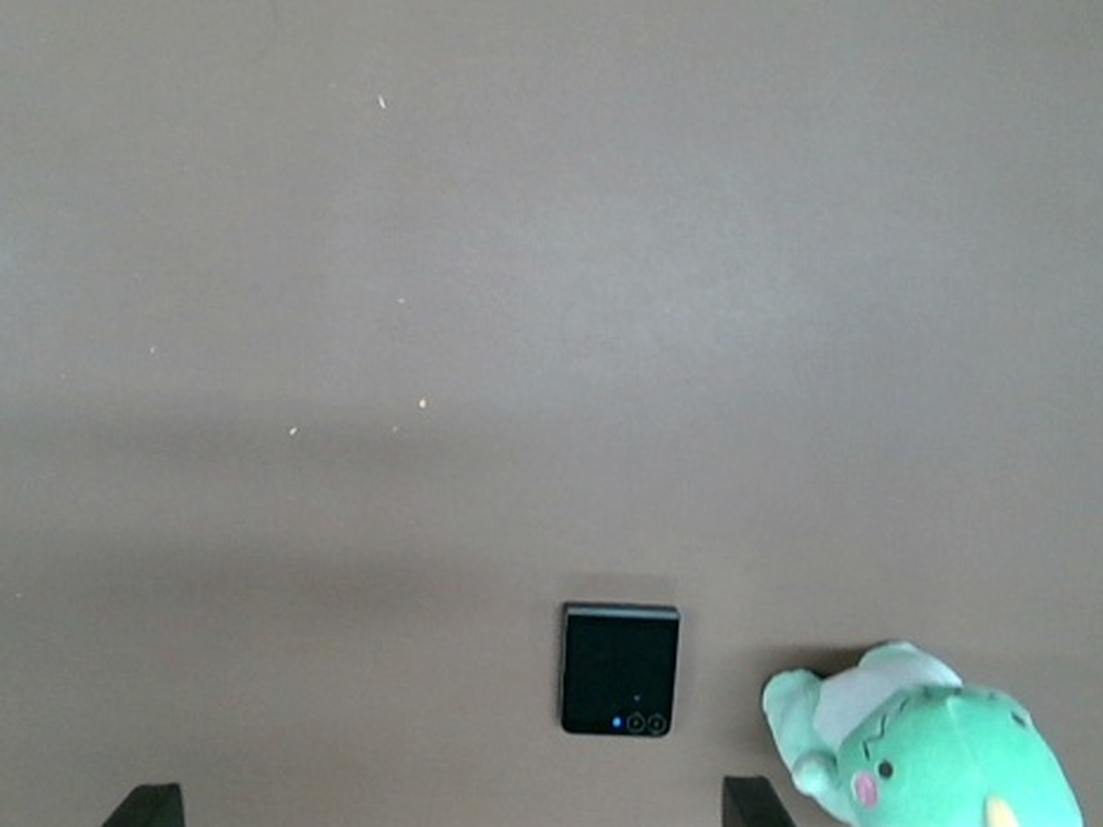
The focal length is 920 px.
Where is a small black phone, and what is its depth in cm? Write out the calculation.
Pixel: (621, 670)
Endpoints: (616, 736), (621, 605)
Size in the image = sqrt((621 - 616)^2 + (736 - 605)^2) = 131 px
Physical size: about 8.6 cm
Depth = focal length * physical size / size in the image = 920 * 8.6 / 131 = 60.4 cm
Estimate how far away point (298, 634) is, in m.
0.581
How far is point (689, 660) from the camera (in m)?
0.582
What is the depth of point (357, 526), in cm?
57.1
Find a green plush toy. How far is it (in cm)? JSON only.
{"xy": [934, 804], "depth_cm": 40.7}
